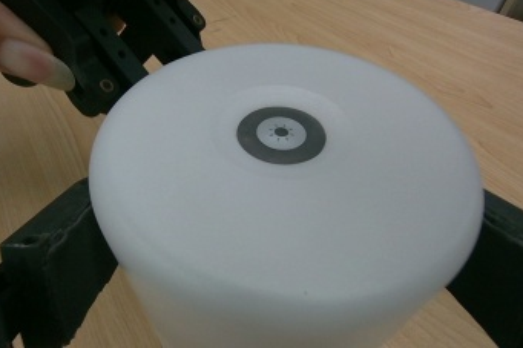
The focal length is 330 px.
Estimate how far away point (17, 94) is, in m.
0.287
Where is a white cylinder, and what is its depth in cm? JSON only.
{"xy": [292, 235], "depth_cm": 5.6}
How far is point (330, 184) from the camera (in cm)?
6.3
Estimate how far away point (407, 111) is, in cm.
7.7
